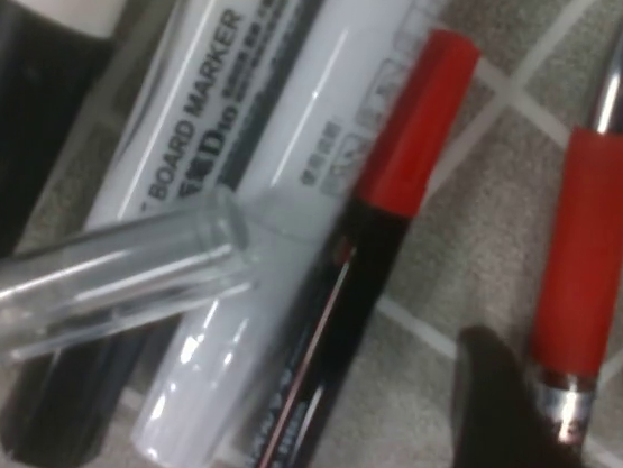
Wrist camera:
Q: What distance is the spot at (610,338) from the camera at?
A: 12.5 cm
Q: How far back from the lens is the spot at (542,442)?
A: 7.1 cm
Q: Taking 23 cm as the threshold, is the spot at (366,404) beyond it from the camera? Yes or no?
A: no
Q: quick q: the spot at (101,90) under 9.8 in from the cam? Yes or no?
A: yes
